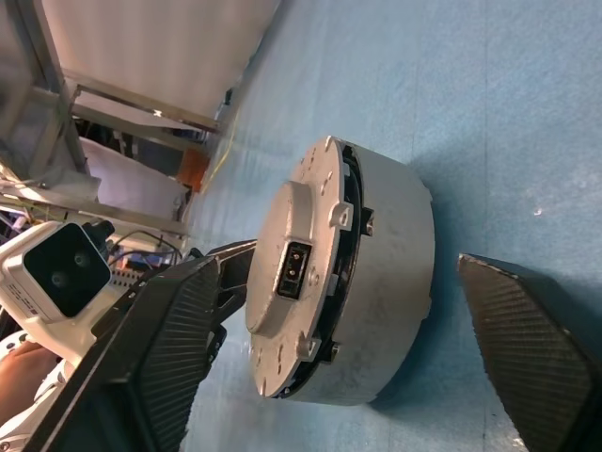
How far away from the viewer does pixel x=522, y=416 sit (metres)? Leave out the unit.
0.071
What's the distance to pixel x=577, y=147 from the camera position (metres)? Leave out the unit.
0.091
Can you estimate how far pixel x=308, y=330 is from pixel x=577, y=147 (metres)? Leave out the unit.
0.083
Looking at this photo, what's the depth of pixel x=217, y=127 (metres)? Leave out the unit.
0.949
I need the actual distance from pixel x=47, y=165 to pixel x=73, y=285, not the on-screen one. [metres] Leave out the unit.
0.893
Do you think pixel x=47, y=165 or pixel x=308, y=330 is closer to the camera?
pixel x=308, y=330
